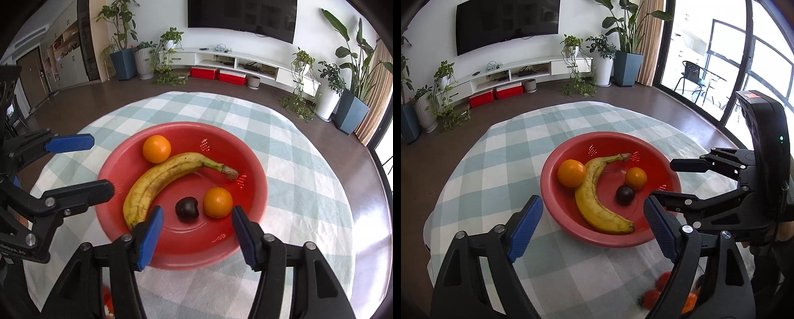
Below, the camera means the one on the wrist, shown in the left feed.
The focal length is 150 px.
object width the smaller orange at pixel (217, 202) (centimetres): 3.6
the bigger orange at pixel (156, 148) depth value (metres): 0.187
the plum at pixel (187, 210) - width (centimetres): 2.7
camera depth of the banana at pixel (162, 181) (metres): 0.192
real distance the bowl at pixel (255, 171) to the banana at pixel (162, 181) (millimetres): 117
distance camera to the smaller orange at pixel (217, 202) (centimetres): 16.5
